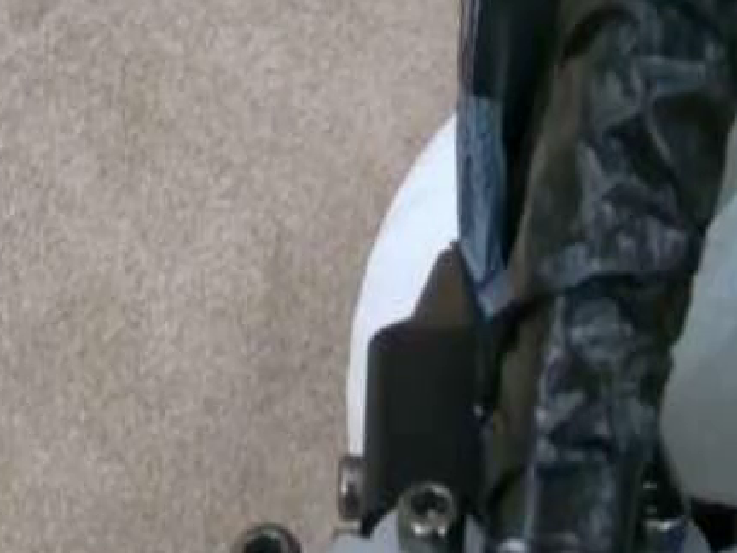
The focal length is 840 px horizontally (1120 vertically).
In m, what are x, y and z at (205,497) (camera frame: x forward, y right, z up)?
(0.478, -0.092, -0.095)

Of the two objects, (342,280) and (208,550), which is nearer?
(208,550)

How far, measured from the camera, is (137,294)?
1.665 ft

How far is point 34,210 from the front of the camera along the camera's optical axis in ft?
1.656

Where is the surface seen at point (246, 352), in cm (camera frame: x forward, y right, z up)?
(51.7, -7.4, -3.5)

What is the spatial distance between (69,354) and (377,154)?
0.236 m

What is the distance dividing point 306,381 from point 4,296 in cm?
17.7

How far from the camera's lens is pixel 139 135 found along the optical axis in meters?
0.546

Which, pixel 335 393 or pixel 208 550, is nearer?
pixel 208 550

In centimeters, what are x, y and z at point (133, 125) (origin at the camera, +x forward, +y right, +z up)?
(54.7, -15.0, 7.3)

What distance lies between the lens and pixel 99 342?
49.0 centimetres

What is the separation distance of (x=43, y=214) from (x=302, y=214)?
6.31 inches

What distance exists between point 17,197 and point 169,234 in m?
0.088

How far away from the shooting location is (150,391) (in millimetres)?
489

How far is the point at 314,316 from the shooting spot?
0.541 meters

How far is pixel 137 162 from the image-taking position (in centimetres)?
53.8

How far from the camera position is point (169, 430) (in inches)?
19.08

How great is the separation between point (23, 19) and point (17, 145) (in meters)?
0.072

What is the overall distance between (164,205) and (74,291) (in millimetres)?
70

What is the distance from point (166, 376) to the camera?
19.51 inches
